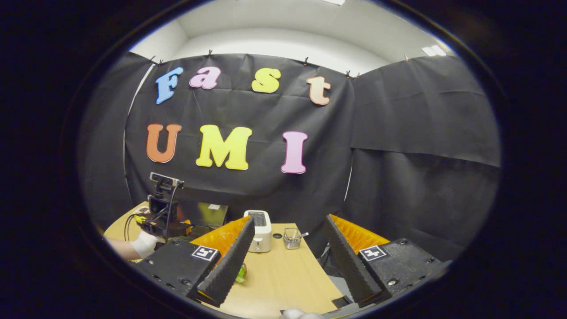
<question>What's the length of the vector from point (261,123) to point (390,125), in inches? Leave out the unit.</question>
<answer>33</answer>
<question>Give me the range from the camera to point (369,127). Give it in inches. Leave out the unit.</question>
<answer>34</answer>
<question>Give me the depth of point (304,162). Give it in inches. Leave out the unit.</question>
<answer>37</answer>
